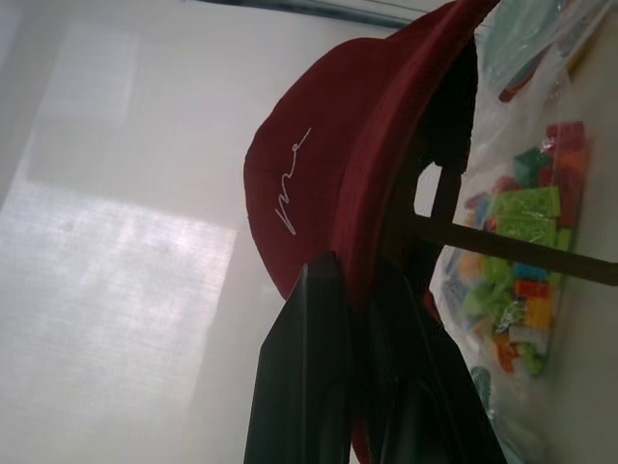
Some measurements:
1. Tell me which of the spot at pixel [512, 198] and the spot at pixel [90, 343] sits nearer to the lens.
The spot at pixel [512, 198].
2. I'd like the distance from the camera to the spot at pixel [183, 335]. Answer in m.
0.674m.
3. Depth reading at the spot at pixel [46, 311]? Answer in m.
0.640m.
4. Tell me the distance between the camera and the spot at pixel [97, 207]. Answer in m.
0.685m.
